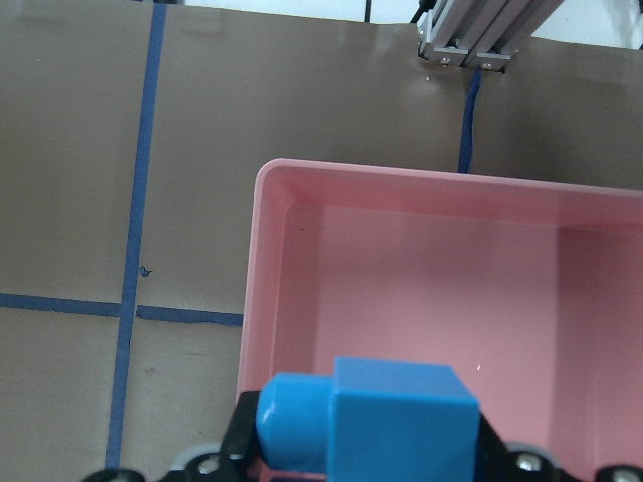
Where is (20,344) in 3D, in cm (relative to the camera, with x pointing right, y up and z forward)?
(-23.0, -7.7, 35.2)

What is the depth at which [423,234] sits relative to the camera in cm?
35.6

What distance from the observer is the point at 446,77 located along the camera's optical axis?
14.34 inches

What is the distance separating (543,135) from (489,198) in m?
0.112

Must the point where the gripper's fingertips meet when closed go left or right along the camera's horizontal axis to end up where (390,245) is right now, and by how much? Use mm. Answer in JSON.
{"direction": "right", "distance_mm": 38}

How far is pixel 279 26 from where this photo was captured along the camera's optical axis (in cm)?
36.4

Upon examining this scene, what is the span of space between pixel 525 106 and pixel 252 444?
1.108ft

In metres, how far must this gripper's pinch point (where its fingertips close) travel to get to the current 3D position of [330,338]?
0.192

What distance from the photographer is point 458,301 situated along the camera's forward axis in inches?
13.95

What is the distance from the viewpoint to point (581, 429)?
35.3 cm

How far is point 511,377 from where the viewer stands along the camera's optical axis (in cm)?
35.3

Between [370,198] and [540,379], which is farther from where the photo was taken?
[540,379]

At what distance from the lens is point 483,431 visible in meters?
0.125

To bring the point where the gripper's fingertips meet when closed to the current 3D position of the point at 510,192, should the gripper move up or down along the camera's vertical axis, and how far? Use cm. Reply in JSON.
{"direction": "up", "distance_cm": 8.7}

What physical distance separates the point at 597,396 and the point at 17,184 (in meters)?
0.472

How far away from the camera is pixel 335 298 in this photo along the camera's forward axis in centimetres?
35.2

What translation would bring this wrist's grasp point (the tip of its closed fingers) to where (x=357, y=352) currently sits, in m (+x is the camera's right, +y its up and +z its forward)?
(0.012, -0.026, 0.191)

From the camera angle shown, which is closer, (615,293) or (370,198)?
(370,198)

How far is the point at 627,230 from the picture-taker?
1.160ft

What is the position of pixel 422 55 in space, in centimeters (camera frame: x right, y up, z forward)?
(7.6, 14.5, 36.0)

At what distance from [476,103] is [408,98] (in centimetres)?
5.4

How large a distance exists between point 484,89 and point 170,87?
245 mm

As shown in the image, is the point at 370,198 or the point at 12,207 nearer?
the point at 370,198

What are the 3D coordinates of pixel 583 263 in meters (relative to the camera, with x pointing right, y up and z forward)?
(0.199, -0.016, 0.357)

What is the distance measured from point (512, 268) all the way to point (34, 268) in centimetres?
36.4
